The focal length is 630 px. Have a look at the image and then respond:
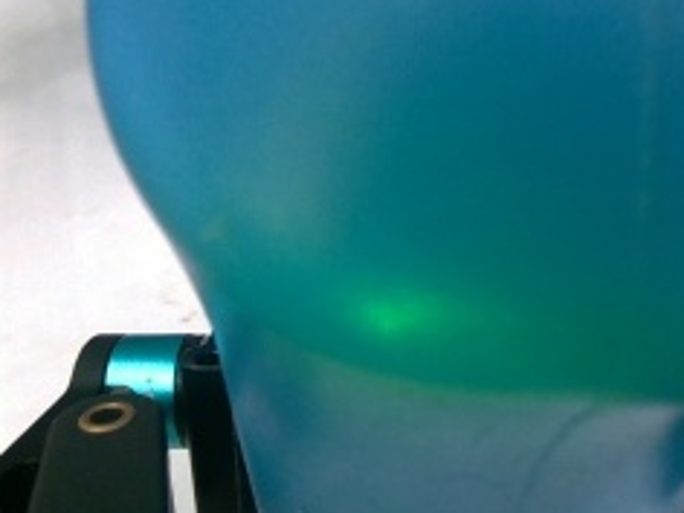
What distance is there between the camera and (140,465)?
0.061 m

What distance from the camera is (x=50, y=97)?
17.26 inches

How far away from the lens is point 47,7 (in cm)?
53.4

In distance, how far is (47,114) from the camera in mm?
424

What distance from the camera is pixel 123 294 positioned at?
315 millimetres

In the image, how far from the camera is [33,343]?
0.979ft

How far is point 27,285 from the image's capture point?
32.3 centimetres

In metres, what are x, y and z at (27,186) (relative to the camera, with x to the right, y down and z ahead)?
(-0.185, -0.041, 0.375)

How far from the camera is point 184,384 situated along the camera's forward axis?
84 millimetres

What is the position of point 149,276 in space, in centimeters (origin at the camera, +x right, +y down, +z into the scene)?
(-9.7, 1.0, 32.1)

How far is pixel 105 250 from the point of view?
33.6 cm

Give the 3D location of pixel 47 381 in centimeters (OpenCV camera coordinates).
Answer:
(-13.2, 5.6, 28.4)
